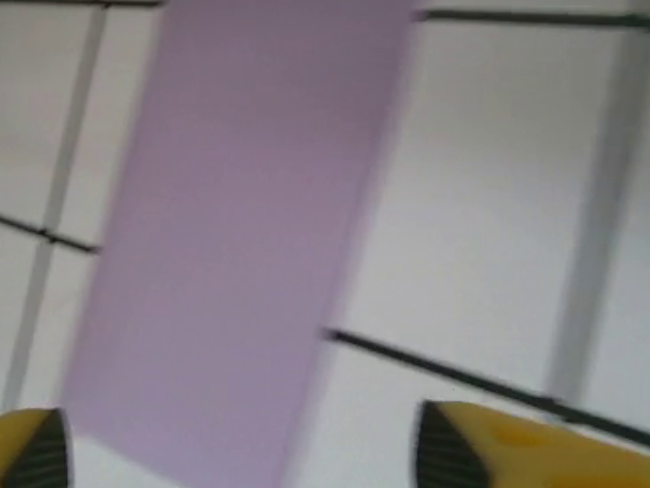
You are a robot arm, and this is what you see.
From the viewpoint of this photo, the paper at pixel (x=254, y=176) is 23.5cm away.
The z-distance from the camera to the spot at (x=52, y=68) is 28.7cm.
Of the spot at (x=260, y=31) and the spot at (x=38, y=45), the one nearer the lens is the spot at (x=260, y=31).
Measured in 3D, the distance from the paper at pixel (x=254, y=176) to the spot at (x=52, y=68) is 12.0cm.
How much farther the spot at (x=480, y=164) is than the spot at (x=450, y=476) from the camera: 11.7cm.
